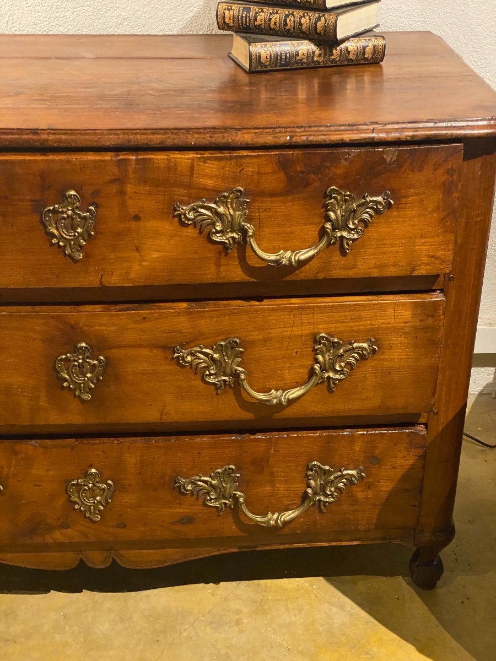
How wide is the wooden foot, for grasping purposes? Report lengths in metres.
0.05
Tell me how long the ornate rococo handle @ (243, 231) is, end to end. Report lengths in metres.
0.25
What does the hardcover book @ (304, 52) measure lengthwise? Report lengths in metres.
0.21
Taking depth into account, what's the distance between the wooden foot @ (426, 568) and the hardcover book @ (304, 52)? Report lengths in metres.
0.78
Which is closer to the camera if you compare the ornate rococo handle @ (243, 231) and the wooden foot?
ornate rococo handle
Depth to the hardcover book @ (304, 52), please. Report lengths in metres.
1.40
